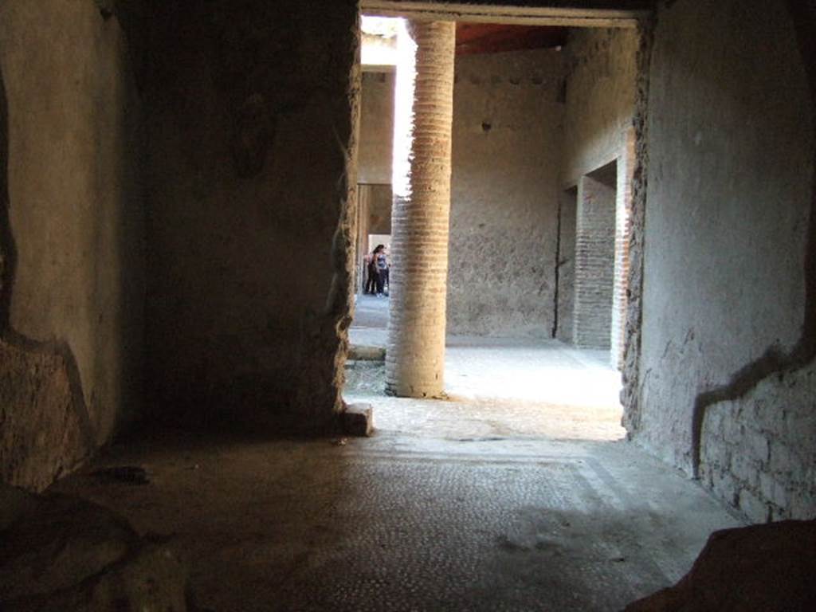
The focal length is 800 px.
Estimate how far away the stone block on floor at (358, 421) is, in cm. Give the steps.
Edges: (358, 402), (358, 436)
Actual size ≈ 19.6 cm
Apparent size = 436 - 402 = 34 px
Depth = focal length * actual size / apparent size = 800 * 19.6 / 34 = 461.2 cm
